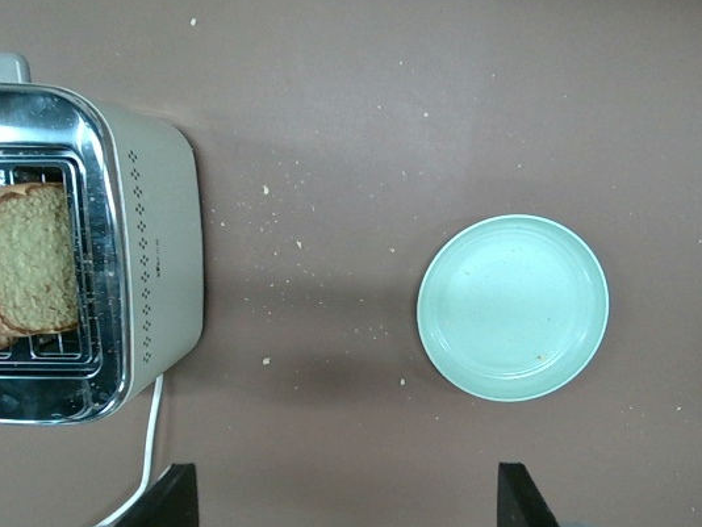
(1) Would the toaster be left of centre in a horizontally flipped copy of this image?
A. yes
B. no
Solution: B. no
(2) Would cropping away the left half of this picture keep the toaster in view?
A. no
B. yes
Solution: A. no
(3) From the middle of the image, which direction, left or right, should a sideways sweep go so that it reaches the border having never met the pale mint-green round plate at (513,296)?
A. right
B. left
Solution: B. left
